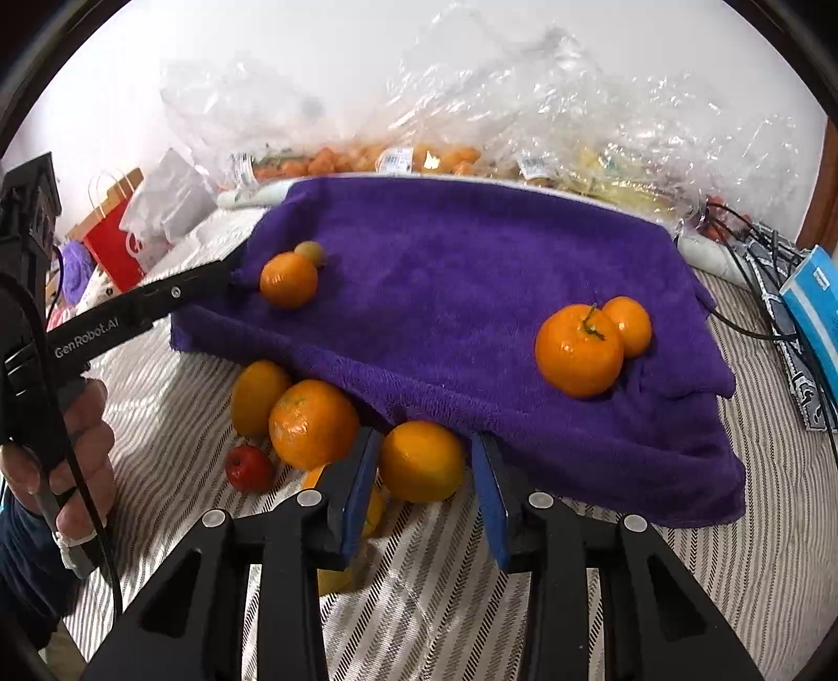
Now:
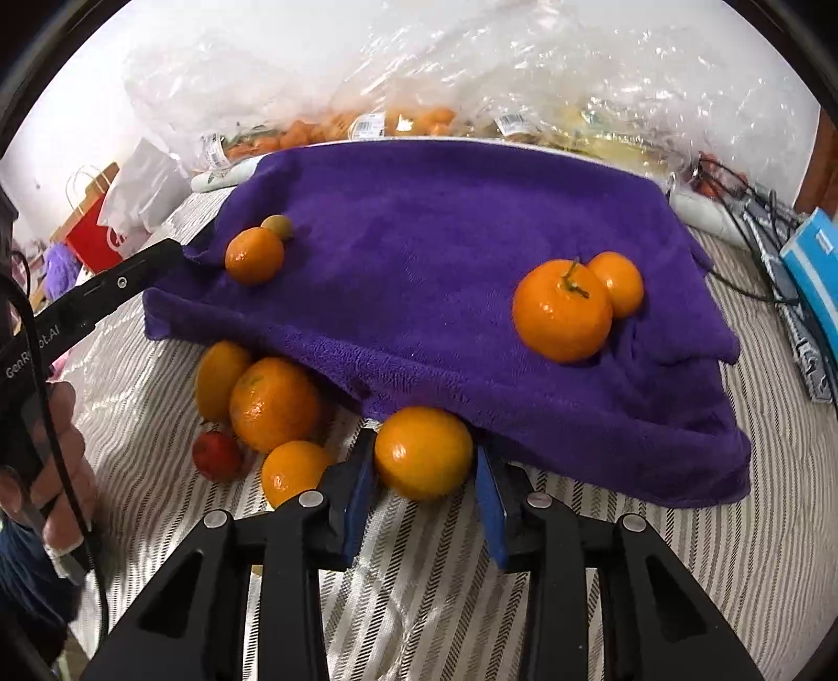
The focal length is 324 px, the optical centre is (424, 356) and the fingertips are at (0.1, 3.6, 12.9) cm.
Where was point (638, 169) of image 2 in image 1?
[650, 216]
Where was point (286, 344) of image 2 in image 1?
[325, 368]
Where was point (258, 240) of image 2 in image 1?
[294, 266]
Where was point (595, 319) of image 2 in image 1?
[609, 359]
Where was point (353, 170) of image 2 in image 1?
[383, 204]
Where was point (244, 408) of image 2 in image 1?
[287, 428]
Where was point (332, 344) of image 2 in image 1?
[370, 371]
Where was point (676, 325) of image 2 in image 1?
[680, 362]
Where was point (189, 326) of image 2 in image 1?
[222, 342]
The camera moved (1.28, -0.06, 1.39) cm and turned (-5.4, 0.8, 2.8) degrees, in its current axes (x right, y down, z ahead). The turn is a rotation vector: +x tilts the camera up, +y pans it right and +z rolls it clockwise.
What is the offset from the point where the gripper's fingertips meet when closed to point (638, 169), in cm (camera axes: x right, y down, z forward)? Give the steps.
Match in image 1: (650, 216)
Lens distortion: too large to triangulate
Depth by eye ≈ 18.2 cm
Right of the camera ≈ 16.9 cm
Down from the camera ≈ -14.7 cm
Offset = (right, down, depth) − fingertips = (16.9, -14.7, 18.2) − (0.1, 3.6, 12.9) = (16.8, -18.3, 5.3) cm
Is that point where the fingertips would close? no
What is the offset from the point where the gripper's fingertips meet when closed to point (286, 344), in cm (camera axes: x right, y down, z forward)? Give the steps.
Match in image 1: (325, 368)
Lens distortion: too large to triangulate
Depth by eye ≈ 12.2 cm
Right of the camera ≈ -5.6 cm
Down from the camera ≈ -0.5 cm
Offset = (right, down, depth) − fingertips = (-5.6, -0.5, 12.2) − (0.1, 3.6, 12.9) = (-5.7, -4.1, -0.7) cm
Is that point where the fingertips would close? no
